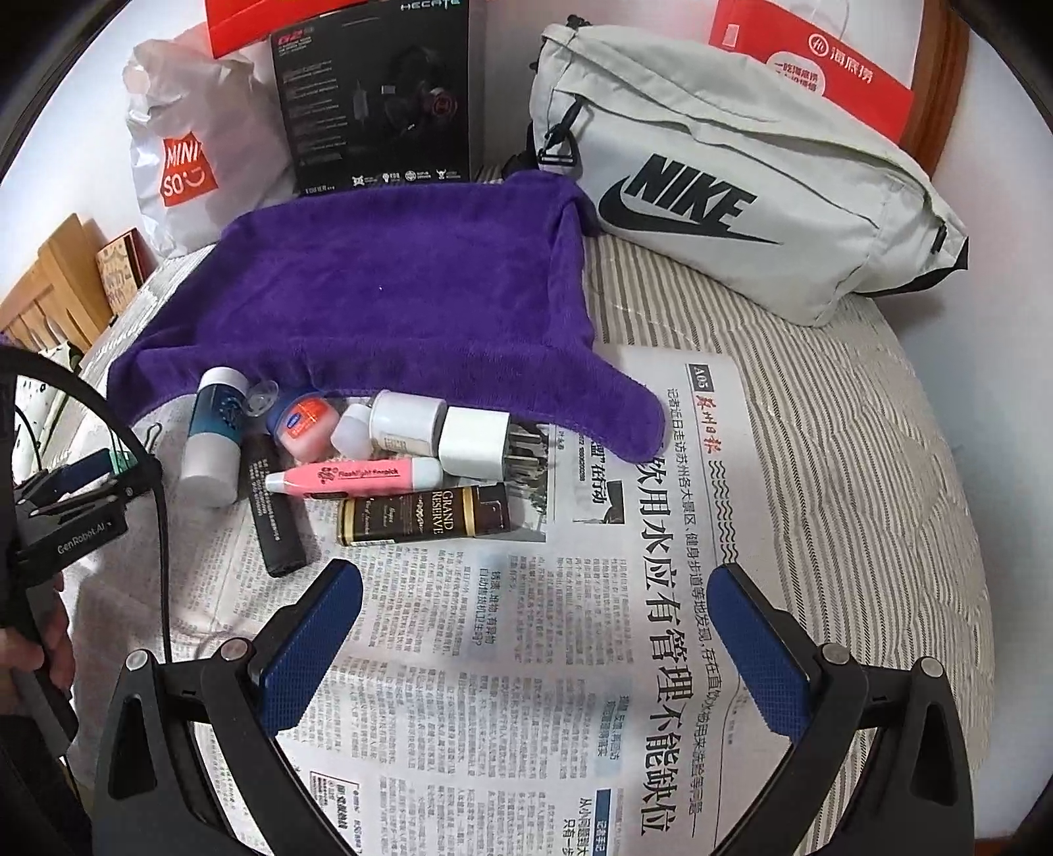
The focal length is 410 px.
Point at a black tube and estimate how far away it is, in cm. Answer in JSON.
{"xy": [276, 519], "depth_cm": 16.1}
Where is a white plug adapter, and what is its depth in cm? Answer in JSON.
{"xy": [476, 441], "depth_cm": 17.5}
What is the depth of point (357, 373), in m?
0.192
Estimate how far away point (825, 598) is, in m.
0.162
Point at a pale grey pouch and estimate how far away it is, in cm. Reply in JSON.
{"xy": [736, 177], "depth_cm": 21.0}
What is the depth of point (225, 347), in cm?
18.4
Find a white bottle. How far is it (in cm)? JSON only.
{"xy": [405, 421], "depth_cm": 17.7}
